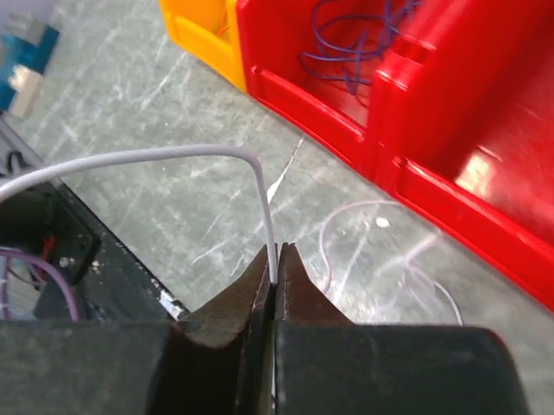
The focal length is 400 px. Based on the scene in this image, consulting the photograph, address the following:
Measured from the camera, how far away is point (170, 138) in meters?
0.373

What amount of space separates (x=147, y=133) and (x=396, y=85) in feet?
0.941

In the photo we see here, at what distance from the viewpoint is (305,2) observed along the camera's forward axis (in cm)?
25.7

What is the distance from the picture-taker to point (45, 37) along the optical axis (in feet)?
1.764

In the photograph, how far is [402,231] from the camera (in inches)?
9.25

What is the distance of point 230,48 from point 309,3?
6.4cm

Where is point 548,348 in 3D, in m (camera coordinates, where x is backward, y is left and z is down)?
(-0.184, -0.131, 0.068)

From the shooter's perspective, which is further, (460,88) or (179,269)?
(179,269)

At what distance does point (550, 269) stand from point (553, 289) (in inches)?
0.40

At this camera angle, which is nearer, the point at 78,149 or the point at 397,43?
the point at 397,43

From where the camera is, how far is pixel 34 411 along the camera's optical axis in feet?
0.100

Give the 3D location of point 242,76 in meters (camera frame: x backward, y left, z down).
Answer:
(-0.275, 0.024, -0.091)

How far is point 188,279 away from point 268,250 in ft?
0.670

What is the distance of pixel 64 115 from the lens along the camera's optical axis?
1.624ft

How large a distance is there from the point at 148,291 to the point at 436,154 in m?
0.257

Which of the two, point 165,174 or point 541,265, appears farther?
point 165,174

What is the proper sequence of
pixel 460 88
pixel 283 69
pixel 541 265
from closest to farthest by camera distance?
pixel 541 265
pixel 460 88
pixel 283 69

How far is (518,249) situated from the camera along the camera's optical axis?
0.537 feet

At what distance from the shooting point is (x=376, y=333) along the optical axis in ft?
0.109

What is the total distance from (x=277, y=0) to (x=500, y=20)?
0.424ft

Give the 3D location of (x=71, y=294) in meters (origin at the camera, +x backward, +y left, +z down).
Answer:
(-0.383, 0.194, 0.082)

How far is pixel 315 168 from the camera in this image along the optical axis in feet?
0.913

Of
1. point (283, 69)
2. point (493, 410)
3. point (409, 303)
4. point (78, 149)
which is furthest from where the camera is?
point (78, 149)
